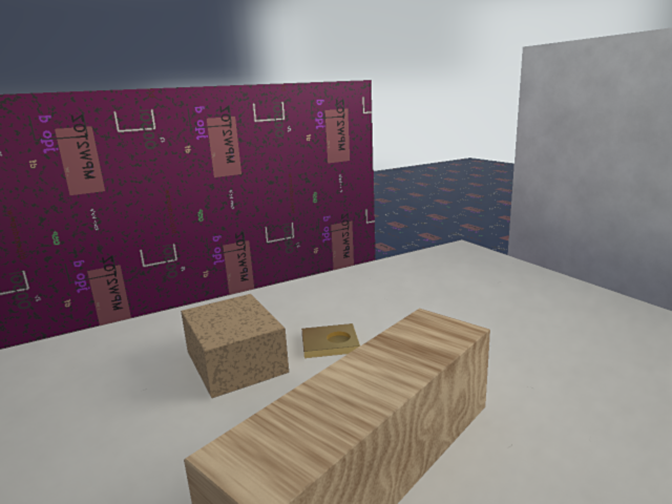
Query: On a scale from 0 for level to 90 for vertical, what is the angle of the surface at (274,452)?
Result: 0 deg
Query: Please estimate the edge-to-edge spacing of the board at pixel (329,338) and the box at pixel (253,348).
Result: 25 mm
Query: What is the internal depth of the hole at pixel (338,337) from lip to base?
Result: 5 mm
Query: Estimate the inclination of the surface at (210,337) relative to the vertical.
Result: 90 deg
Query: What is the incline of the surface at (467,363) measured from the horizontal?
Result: 90 deg
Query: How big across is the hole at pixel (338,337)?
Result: 27 mm
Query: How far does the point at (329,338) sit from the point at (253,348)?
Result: 109 mm
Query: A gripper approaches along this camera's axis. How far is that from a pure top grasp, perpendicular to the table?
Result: 71 deg
